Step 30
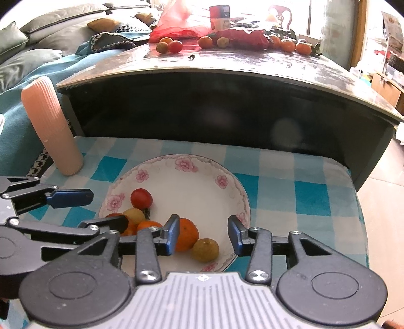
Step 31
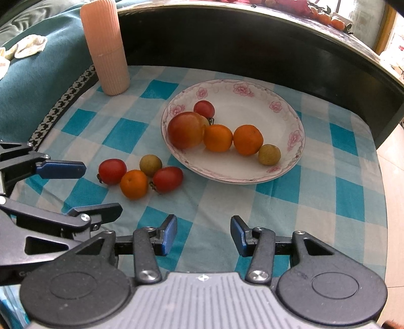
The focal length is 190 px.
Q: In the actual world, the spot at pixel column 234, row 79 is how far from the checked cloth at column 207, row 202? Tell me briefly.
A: About 0.239 m.
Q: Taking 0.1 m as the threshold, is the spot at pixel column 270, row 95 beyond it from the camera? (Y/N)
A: Y
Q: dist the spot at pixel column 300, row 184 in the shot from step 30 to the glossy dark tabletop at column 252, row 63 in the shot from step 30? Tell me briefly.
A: Close to 0.189 m.
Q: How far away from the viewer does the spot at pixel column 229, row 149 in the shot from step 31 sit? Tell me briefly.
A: Looks like 0.226 m.
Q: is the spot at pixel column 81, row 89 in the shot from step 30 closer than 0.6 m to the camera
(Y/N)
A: Y
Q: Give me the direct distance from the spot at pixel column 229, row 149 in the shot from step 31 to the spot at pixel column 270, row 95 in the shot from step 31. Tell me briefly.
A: About 0.114 m.
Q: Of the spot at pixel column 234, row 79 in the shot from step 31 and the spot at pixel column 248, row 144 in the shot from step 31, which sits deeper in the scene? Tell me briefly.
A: Looks like the spot at pixel column 234, row 79 in the shot from step 31.
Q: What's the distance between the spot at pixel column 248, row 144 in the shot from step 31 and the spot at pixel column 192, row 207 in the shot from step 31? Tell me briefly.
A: Around 0.093 m.
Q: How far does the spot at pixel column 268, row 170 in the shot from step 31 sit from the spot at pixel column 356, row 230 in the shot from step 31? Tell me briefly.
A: About 0.147 m, straight-line.
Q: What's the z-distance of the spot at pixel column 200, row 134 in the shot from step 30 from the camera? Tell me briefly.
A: Around 0.303 m.
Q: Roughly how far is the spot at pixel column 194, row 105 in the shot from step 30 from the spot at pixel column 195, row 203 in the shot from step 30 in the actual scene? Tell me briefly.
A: 0.139 m
